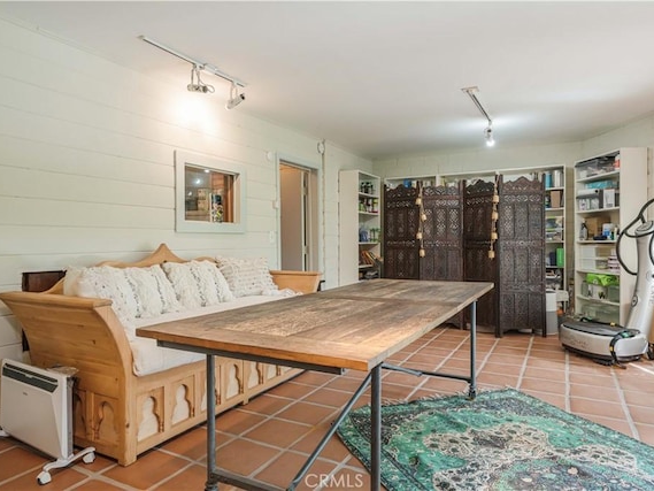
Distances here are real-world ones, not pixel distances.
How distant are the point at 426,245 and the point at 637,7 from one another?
3.61 metres

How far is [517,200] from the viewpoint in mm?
5307

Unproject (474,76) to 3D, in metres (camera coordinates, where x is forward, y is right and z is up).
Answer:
(3.61, 1.25, 1.44)

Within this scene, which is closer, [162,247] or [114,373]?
[114,373]

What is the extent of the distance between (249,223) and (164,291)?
5.71 feet

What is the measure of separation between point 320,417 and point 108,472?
1257mm

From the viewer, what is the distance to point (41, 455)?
225cm

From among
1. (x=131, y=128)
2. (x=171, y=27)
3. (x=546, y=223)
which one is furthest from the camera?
(x=546, y=223)

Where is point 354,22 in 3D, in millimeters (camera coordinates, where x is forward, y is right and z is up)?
(2669, 174, 1417)

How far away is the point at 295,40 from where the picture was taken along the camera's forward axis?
2.91 metres

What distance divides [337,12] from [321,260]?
366 centimetres

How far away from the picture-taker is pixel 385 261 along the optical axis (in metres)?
6.18

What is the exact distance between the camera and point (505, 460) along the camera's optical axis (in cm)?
220

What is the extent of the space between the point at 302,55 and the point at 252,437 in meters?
2.67

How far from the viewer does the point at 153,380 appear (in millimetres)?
2296

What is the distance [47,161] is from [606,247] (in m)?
6.02

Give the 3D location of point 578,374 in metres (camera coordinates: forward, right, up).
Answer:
(3.71, 2.19, -1.12)

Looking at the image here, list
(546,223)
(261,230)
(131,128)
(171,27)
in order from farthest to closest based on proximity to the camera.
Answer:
(546,223)
(261,230)
(131,128)
(171,27)

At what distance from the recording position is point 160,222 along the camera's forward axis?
3532mm

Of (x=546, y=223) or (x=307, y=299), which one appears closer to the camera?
(x=307, y=299)

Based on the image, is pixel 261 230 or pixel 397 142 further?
pixel 397 142

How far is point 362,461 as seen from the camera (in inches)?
86.2

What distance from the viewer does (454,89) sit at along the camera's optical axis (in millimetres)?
3913
